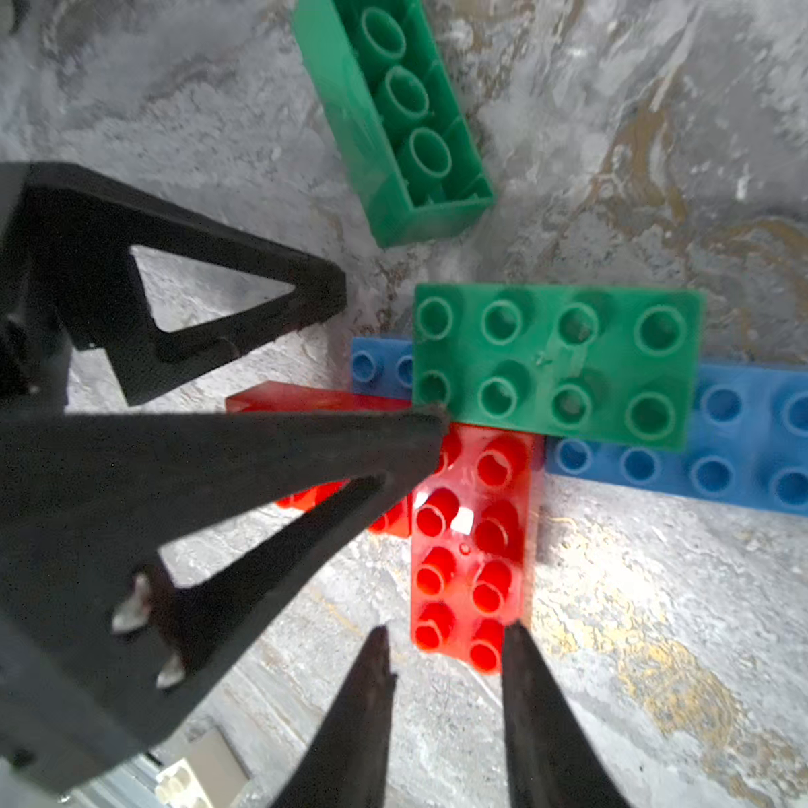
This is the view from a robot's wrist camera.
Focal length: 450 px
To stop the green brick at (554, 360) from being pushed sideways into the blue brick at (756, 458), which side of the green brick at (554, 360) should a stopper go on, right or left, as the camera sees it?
Right.
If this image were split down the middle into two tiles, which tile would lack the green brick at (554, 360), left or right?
Left.
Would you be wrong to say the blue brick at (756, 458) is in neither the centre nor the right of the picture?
Yes.
